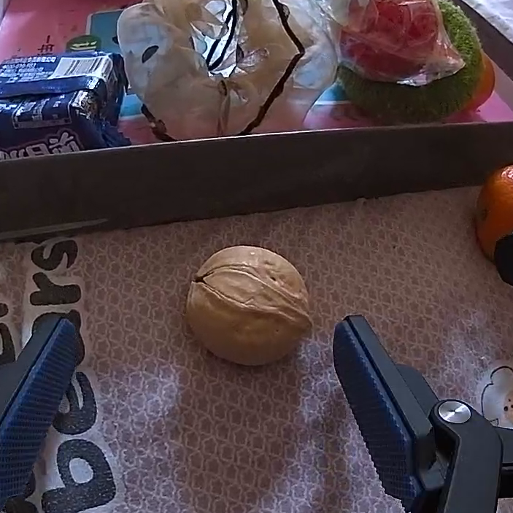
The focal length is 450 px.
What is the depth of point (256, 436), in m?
0.11
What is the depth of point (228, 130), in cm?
16.0
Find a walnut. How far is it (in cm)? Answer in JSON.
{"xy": [249, 304], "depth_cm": 11.2}
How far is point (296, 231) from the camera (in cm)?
15.7
